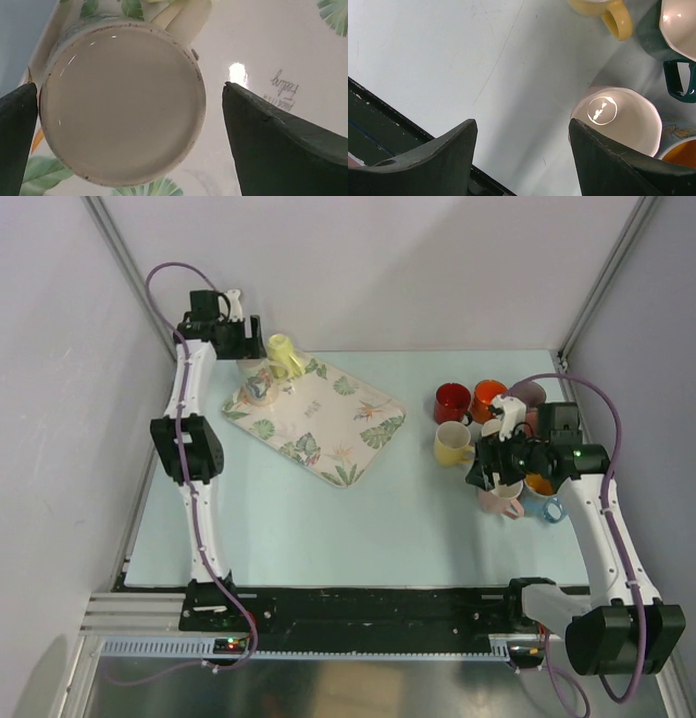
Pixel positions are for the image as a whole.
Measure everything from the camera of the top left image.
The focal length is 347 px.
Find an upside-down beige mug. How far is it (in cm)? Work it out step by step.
Position in the image: (118, 119)
Edge pixels: (118, 186), (126, 19)
Span in pixels = √((126 - 118)² + (186 - 19)²) = 167 px
Actual span ≈ 7.4 cm
Depth = focal length × actual span / span in pixels = 347 × 7.4 / 167 = 15.4 cm
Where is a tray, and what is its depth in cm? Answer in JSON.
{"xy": [308, 65], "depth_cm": 31.6}
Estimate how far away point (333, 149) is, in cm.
7.8
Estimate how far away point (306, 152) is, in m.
0.078
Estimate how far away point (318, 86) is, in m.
0.319
